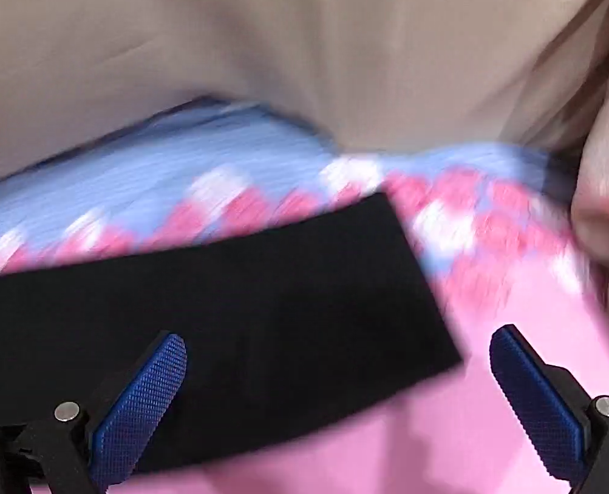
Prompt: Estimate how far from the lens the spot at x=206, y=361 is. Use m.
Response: approximately 0.187 meters

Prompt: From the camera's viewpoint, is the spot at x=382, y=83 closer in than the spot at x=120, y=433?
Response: no

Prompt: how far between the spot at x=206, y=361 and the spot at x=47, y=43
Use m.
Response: approximately 0.195 meters

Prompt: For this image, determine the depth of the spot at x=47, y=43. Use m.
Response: approximately 0.147 meters

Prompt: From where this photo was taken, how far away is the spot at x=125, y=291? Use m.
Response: approximately 0.212 meters

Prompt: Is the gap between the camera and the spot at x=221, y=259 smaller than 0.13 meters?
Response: no

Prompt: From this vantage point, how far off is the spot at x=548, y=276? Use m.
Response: approximately 0.205 meters

